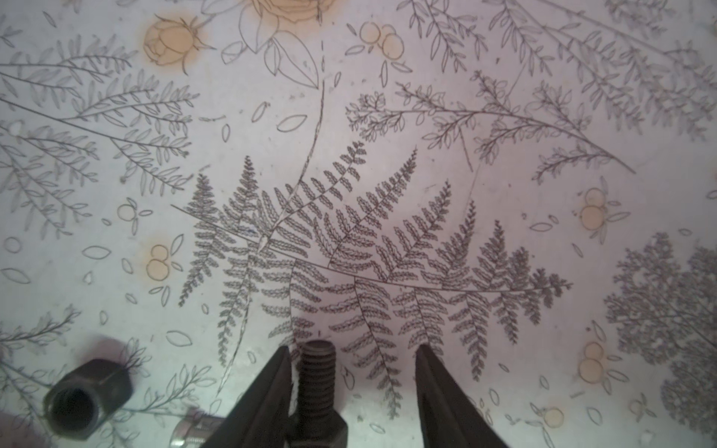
(1) Is the flat-lying black bolt at x=319, y=428 rightward of where the gripper currently is? Yes or no?
Solution: No.
(2) Is the black hex nut at x=90, y=392 rightward of where the gripper currently is? Yes or no?
Solution: No.
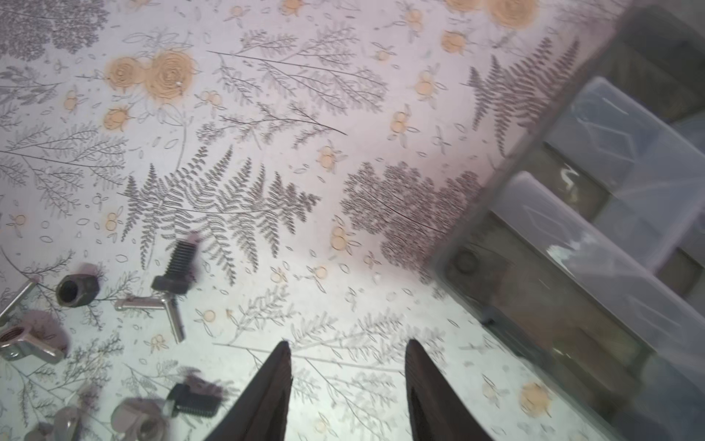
(3) Is the grey organiser box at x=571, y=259 rightward of where the gripper currently is? Yes or no?
Solution: Yes.
(4) Is the black bolt at x=172, y=282 rightward of where the gripper currently is? Yes or no?
Solution: No.
